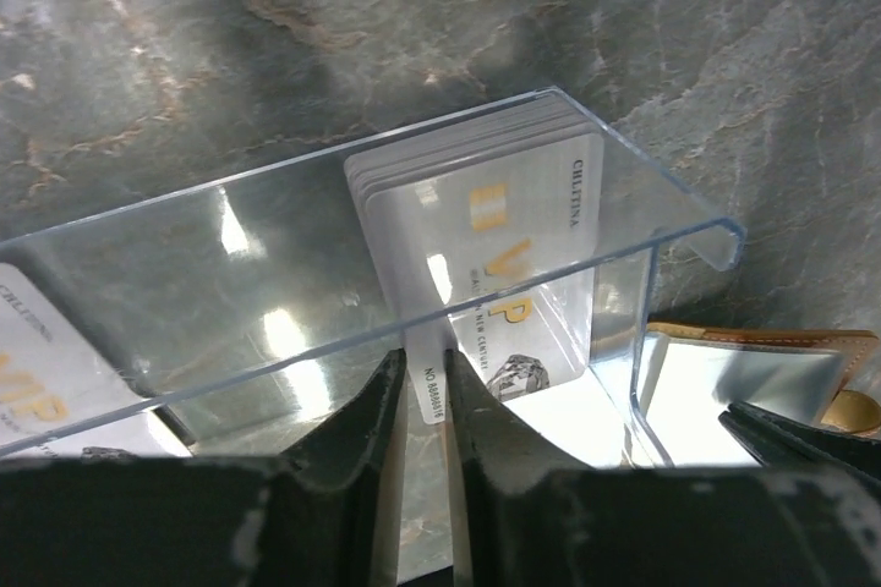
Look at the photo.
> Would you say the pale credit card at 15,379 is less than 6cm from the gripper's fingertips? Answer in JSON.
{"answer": false}
